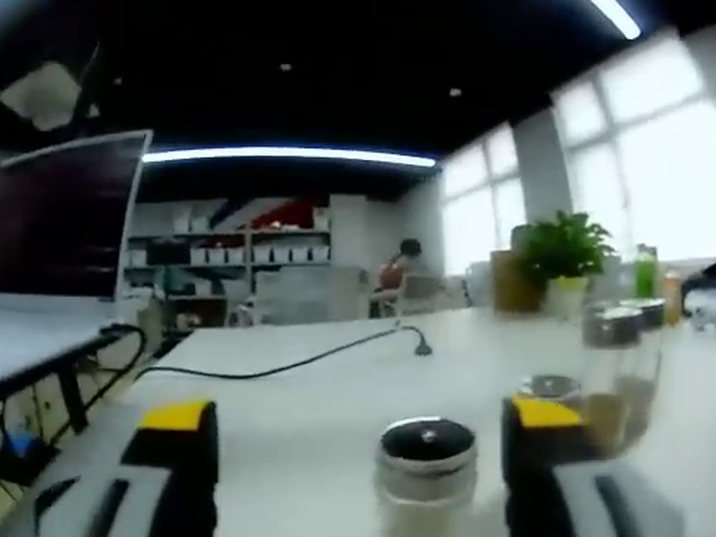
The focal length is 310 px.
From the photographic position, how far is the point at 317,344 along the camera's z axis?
759 mm

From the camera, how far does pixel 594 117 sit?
184.7 centimetres

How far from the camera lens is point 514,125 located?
2.812m

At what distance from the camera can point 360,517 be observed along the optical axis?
151 millimetres

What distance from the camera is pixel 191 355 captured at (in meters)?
0.599

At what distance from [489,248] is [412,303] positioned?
148.0 cm

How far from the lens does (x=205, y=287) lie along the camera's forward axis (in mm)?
4564

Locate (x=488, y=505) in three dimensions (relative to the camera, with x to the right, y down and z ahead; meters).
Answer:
(0.087, 0.159, 0.144)

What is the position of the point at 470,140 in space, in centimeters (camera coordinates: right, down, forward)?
(151.4, -172.8, 365.1)

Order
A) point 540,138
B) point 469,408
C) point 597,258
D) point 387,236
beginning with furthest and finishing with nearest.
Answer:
point 387,236, point 540,138, point 597,258, point 469,408

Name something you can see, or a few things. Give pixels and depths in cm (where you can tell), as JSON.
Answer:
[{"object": "small glass seasoning bottle", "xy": [425, 501]}, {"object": "black cable", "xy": [269, 371]}, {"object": "laptop", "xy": [61, 237]}, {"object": "white table", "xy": [296, 419], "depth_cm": 31.2}]

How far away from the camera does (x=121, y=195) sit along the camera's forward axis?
0.278 m

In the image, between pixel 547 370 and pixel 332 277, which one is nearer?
pixel 547 370

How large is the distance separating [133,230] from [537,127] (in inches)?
234.92

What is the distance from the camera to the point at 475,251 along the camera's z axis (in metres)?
3.778

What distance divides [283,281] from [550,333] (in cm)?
134.0

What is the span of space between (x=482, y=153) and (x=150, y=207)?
525.0 cm

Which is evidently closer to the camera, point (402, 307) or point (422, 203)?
point (402, 307)
